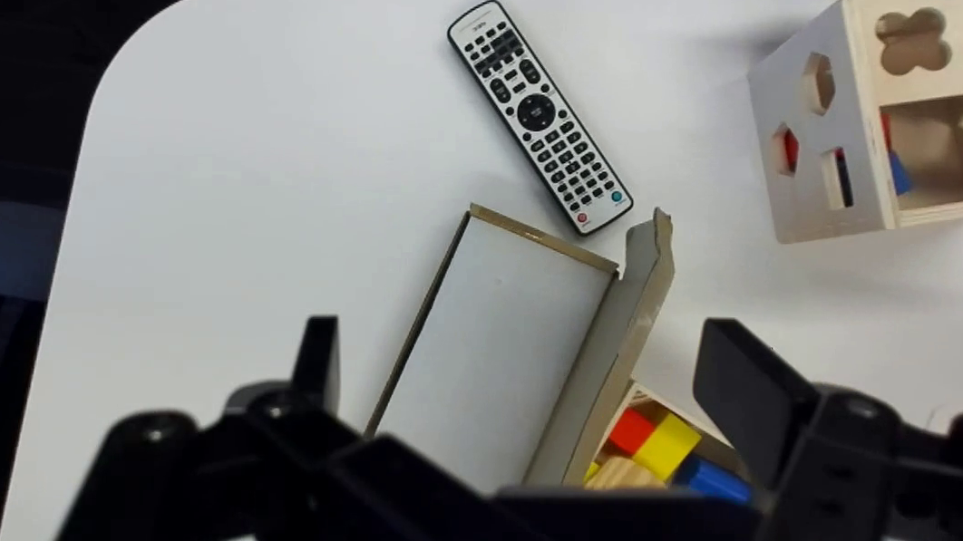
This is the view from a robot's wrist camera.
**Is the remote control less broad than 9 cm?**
yes

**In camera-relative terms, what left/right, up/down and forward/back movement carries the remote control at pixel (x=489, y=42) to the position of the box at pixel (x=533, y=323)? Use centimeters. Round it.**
3 cm to the right, 23 cm down, 4 cm back

